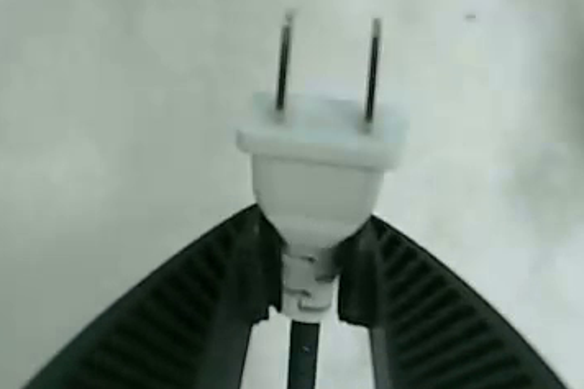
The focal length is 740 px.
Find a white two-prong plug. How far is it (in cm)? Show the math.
Position in the image: (322, 151)
Opposite edges: (240, 129), (377, 188)
Size in pixels = √((377 − 240)² + (188 − 129)²) = 149 px
Actual size ≈ 2.5 cm
Distance from the camera = focal length × actual size ÷ size in pixels = 740 × 2.5 ÷ 149 = 12.4 cm
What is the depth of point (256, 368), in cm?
17.6
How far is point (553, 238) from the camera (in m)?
0.165
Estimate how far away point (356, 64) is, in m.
0.158
